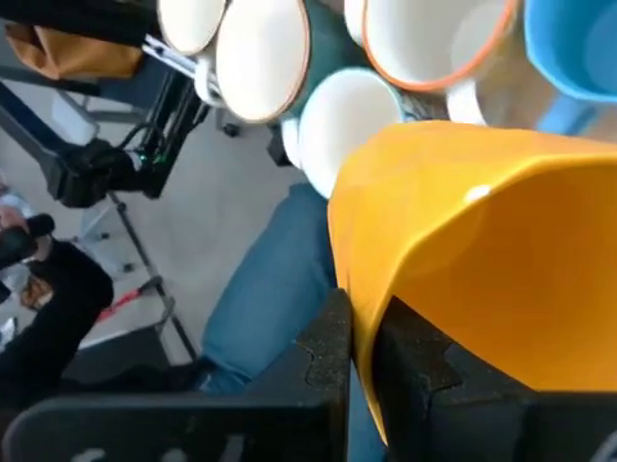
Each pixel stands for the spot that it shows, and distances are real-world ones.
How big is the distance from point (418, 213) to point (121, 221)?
2431mm

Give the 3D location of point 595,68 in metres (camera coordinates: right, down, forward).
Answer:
(0.181, -0.102, 0.253)

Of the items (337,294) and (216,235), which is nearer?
(337,294)

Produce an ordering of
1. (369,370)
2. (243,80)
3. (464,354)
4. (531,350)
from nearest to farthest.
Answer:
(464,354) → (369,370) → (531,350) → (243,80)

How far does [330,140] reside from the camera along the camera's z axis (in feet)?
0.887

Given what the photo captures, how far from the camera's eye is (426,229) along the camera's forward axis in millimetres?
76

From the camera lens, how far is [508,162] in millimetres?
74

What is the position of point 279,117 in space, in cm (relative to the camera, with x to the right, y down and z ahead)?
(-2.0, -7.9, 29.2)

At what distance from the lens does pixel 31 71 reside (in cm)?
112.5

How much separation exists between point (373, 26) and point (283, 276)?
423mm

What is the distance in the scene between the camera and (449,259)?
0.162m

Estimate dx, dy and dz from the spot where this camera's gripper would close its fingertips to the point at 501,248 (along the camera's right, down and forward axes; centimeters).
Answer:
(5.6, -1.3, 4.2)

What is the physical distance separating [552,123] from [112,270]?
2.412m

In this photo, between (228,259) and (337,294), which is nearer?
(337,294)

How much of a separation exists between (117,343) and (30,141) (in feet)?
5.372

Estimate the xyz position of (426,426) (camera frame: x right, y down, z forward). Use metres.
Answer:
(0.018, 0.030, 0.063)

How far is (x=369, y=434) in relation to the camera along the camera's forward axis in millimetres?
561

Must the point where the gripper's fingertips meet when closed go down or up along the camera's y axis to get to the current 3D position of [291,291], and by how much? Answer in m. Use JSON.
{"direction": "down", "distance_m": 0.070}

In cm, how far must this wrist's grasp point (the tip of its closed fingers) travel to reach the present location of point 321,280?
49.9

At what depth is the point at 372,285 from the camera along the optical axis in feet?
0.285

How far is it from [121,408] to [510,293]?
0.141 metres

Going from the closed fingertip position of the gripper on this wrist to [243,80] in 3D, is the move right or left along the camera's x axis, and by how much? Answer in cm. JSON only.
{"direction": "left", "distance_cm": 6.2}

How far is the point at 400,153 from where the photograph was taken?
0.116m

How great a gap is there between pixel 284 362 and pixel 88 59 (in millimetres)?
1203

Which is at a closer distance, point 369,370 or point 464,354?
point 464,354

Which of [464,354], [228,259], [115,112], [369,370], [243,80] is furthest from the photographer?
[228,259]

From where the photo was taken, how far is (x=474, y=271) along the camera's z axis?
0.156m
